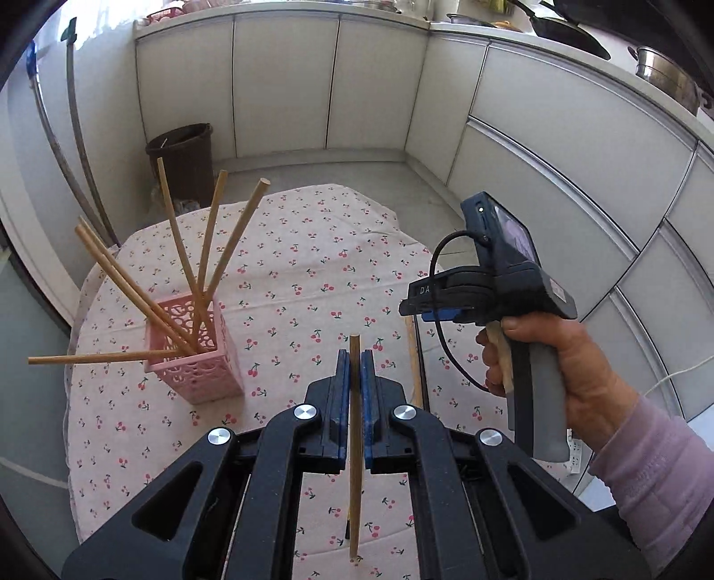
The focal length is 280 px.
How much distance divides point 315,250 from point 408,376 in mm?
227

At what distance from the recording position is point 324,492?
0.212m

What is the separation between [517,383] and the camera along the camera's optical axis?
0.505ft

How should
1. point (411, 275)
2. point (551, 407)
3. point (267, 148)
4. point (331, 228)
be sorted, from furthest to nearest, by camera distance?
point (267, 148) > point (331, 228) > point (411, 275) > point (551, 407)

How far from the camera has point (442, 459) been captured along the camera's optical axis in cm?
5.6

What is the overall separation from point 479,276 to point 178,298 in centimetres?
25.5

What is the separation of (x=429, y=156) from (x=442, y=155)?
0.101 m

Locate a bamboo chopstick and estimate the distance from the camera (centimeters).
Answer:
(355, 446), 11.3 centimeters

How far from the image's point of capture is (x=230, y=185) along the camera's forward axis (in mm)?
999

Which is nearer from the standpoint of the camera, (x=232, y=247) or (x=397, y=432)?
(x=397, y=432)

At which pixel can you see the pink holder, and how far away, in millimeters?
(197, 357), 186 millimeters

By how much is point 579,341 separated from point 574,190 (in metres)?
0.617

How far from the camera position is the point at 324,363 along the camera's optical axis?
0.305 m

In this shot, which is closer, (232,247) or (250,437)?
(250,437)

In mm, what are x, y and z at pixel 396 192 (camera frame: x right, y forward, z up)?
(169, 1104, 419)

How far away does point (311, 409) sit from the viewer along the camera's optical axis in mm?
78

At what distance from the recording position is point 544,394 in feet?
0.449

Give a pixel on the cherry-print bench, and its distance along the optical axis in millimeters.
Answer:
(313,277), 381 millimeters

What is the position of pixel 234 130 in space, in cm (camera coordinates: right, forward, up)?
(-49.9, 90.1, 65.7)

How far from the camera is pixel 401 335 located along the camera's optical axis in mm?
342
